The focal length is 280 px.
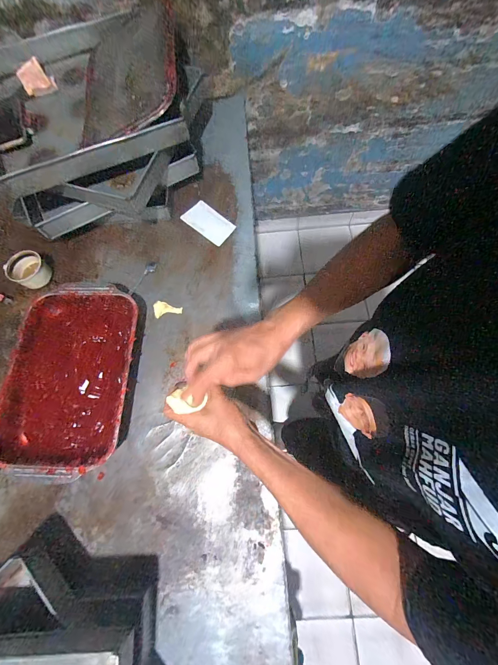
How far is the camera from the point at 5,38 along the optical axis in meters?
0.813

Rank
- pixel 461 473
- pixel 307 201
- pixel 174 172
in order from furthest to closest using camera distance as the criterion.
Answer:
pixel 307 201, pixel 174 172, pixel 461 473

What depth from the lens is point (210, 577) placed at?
0.549m

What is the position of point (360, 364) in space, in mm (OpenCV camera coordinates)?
(133, 38, 336)

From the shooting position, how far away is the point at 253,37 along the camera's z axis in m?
0.852

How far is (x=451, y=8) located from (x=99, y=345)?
1.348 meters

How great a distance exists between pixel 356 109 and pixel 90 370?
4.135 ft

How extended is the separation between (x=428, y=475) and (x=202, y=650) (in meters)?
0.593

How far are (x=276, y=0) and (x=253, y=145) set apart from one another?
15.80 inches

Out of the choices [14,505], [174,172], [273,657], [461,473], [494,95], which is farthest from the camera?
[494,95]

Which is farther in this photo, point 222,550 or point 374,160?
point 374,160

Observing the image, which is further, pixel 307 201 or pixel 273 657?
pixel 307 201

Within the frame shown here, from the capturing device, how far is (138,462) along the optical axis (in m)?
0.623

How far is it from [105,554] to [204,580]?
0.201 m

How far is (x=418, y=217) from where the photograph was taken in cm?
34.9

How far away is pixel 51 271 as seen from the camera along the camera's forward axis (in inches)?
30.95

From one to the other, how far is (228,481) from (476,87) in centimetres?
148.6

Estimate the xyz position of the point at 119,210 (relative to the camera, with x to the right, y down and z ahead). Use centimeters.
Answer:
(-34.9, -32.6, 75.8)

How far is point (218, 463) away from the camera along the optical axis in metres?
0.604

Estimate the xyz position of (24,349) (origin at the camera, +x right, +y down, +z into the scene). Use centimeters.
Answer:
(-51.6, 4.0, 64.8)

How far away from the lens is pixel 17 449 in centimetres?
58.4

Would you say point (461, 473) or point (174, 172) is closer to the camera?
point (461, 473)

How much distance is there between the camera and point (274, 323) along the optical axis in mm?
382
